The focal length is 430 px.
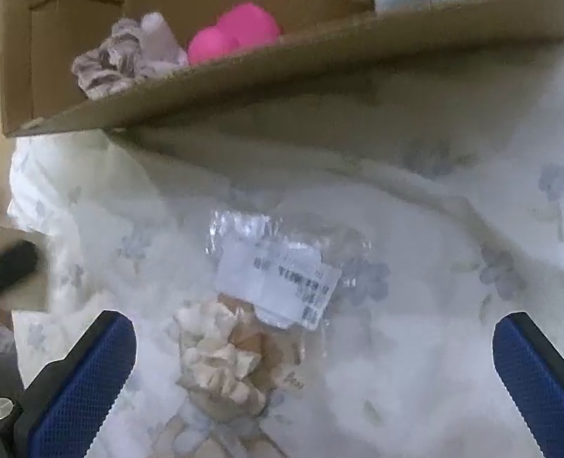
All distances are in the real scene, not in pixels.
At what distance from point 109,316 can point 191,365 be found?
90 mm

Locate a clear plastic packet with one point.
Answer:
(278,262)

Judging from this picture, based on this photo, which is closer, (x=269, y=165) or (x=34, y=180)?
(x=269, y=165)

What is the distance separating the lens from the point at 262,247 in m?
0.201

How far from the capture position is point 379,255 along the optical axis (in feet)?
0.596

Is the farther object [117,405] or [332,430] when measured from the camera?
[117,405]

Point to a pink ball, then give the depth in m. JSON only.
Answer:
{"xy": [236, 31], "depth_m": 0.202}

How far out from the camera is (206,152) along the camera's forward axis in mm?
231

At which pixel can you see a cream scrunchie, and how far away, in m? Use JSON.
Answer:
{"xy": [219, 350], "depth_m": 0.185}

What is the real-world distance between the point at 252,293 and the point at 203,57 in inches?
4.61

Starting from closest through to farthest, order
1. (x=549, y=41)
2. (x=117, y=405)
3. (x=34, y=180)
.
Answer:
(x=549, y=41)
(x=117, y=405)
(x=34, y=180)

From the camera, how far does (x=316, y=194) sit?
0.650 ft

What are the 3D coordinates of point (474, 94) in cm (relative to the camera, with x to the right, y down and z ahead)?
(8.1, -5.7, 16.5)

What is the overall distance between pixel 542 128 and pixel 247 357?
160 mm

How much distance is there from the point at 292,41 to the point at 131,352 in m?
0.099

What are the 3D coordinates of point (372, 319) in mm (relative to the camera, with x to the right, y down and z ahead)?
(38, 39, 180)

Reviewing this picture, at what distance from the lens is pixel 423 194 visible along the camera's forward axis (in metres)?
0.173

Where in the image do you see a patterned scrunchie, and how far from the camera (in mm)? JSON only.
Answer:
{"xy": [110, 65], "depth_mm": 239}

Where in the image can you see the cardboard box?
(321, 58)

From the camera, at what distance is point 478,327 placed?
15.7 cm

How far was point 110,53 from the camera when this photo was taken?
0.229 meters

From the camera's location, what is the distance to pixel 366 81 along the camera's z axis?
0.623ft
